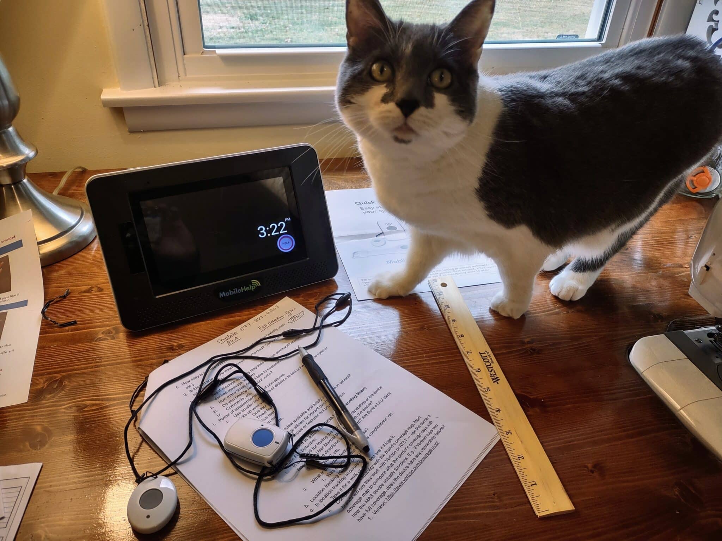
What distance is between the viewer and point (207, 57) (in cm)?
109

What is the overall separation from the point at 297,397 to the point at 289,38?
3.14ft

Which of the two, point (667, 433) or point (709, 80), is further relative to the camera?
point (709, 80)

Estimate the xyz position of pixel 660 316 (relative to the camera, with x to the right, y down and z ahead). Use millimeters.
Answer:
(531, 81, 798)

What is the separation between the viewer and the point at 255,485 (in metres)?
0.51

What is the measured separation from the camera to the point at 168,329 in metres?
0.73

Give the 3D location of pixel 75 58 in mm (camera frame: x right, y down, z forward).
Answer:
(-628, -466, 991)

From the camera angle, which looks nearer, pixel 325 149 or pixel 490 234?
pixel 490 234

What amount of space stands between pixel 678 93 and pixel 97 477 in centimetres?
102

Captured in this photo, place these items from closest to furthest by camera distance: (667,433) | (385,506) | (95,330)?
1. (385,506)
2. (667,433)
3. (95,330)

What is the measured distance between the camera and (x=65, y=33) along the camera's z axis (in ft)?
3.15

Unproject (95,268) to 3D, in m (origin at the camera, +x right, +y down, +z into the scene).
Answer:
(-0.50, 0.00, 0.84)

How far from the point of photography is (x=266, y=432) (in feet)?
1.80

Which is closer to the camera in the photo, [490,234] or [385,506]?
[385,506]

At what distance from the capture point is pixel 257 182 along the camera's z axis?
76cm

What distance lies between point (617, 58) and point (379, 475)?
0.82 metres

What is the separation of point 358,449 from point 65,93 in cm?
103

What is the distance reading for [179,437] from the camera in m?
0.56

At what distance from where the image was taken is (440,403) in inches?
24.4

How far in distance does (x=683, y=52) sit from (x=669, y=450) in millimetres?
688

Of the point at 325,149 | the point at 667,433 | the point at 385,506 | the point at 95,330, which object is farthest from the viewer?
the point at 325,149

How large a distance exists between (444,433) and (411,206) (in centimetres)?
34

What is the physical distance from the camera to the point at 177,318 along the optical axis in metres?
0.73
